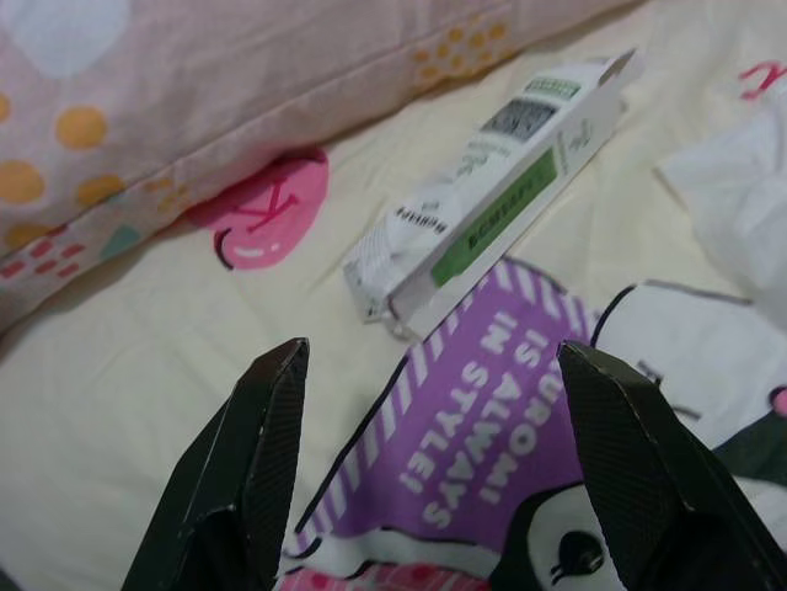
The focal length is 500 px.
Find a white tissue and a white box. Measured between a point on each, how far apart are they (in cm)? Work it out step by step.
White tissue: pixel (731, 177), depth ≈ 21.3 cm
White box: pixel (424, 255), depth ≈ 17.9 cm
Offset in the image plane ≈ 14.1 cm
Depth offset = 21.3 - 17.9 = 3.4 cm
Straight-line distance = √(offset in the image plane² + depth offset²) = √(14.1² + 3.4²) = 14.5 cm
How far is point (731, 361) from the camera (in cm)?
17.9
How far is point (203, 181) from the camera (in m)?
0.205
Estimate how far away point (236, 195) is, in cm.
22.9
